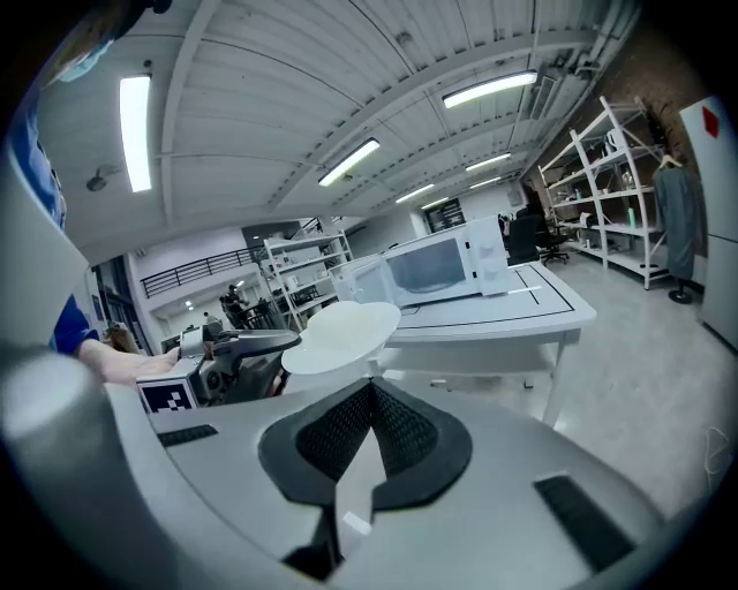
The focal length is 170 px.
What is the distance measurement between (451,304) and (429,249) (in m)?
0.214

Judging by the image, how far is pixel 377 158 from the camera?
2895 mm

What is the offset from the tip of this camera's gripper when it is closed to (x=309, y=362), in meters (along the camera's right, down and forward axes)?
(-0.057, 0.018, 0.062)

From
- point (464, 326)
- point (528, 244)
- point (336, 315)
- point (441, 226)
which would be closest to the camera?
point (336, 315)

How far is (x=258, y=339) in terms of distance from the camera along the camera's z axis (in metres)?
0.183

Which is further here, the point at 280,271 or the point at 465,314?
the point at 280,271

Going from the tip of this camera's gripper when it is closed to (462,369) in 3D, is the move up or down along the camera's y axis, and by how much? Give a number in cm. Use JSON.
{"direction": "down", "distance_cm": 20.4}

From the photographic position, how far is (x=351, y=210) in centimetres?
488.0

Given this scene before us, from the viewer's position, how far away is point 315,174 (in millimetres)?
2749

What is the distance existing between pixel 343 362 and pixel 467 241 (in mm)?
540

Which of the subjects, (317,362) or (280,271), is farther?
(280,271)

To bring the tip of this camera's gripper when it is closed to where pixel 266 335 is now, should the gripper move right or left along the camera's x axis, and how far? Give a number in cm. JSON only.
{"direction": "left", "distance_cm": 12.0}

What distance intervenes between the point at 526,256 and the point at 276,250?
3.825 m

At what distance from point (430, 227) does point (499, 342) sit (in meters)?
5.555

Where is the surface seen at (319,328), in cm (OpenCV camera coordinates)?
(-6.3, 4.2, 20.5)

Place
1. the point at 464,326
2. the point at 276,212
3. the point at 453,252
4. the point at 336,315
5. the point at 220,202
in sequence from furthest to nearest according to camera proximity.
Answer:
the point at 276,212
the point at 220,202
the point at 453,252
the point at 464,326
the point at 336,315

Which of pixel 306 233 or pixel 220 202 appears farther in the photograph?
pixel 306 233

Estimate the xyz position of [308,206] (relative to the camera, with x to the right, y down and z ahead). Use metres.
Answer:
(-1.591, -2.209, 3.979)

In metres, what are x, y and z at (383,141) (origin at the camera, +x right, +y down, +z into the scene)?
(0.197, -2.568, 2.356)

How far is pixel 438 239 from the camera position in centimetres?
55.7

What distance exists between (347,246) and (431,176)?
3242 millimetres

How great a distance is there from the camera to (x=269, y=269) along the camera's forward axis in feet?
9.691

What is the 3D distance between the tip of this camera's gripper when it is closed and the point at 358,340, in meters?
0.084

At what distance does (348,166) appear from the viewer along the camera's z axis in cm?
229.7

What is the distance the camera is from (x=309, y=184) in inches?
120.32

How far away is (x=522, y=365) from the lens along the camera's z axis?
16.47 inches

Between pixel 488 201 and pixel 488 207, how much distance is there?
0.236m
